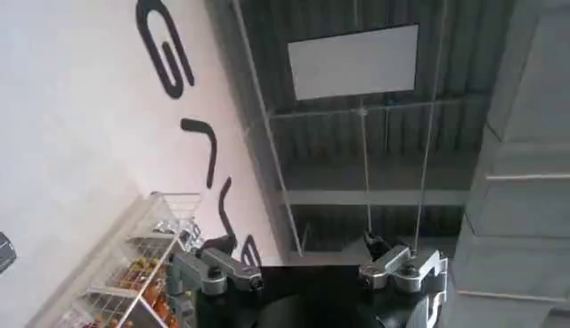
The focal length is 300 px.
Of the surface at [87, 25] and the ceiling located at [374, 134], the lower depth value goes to the surface at [87, 25].
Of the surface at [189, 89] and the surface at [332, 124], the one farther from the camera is the surface at [332, 124].
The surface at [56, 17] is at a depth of 1.14 metres.
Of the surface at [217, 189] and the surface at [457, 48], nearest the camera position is the surface at [217, 189].
